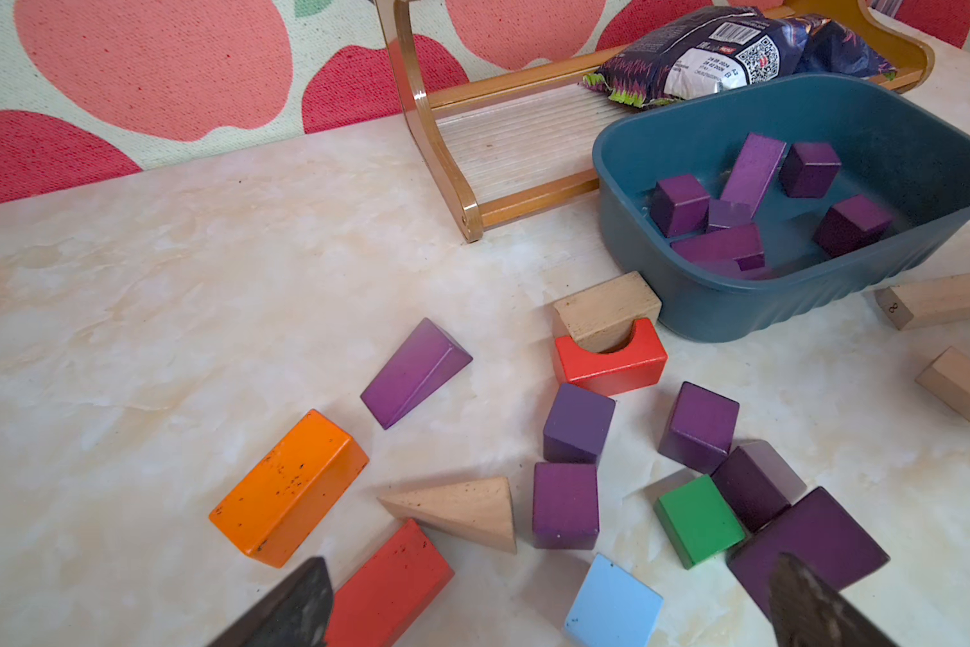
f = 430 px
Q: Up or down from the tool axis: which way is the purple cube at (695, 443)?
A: You'd move down.
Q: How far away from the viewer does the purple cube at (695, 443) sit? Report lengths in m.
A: I'd estimate 0.21 metres.
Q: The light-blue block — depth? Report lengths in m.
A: I'd say 0.17 metres.
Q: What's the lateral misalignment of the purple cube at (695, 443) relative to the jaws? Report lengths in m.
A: Looks like 0.07 metres right.
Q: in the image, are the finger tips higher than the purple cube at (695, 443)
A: No.
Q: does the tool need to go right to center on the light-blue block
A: Yes
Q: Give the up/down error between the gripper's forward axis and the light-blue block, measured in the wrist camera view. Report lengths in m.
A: Nudge it 0.08 metres down.
